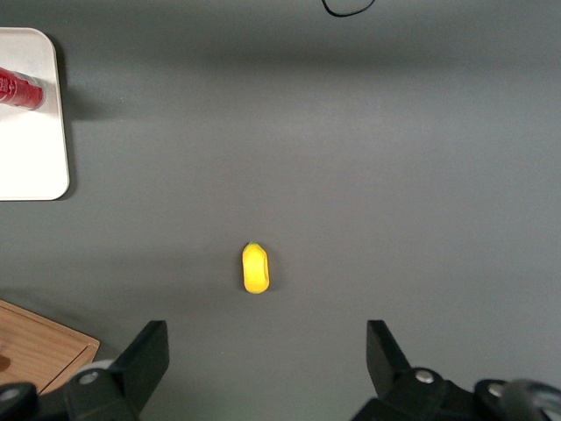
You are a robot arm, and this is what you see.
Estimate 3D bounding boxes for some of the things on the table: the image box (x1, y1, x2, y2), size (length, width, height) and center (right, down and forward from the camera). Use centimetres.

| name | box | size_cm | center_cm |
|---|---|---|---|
| yellow object | [242, 243, 269, 294] | [8.0, 4.1, 4.7] | [-4.2, 9.7, 57.8] |

